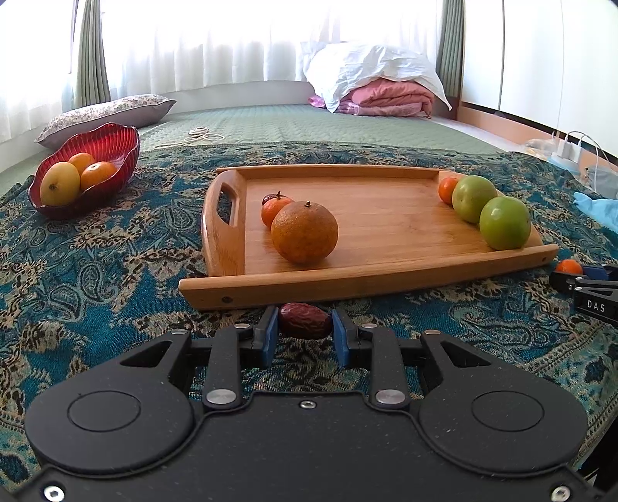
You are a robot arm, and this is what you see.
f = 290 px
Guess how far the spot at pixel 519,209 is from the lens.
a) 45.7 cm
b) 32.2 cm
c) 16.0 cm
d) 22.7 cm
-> d)
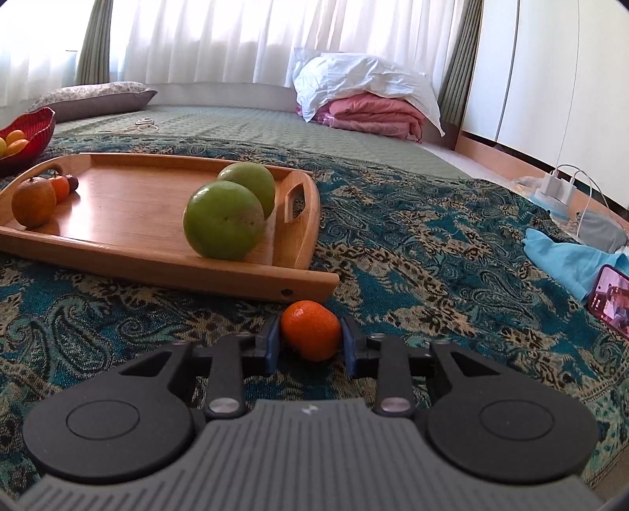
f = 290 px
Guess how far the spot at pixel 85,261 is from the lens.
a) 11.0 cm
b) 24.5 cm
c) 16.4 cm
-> c)
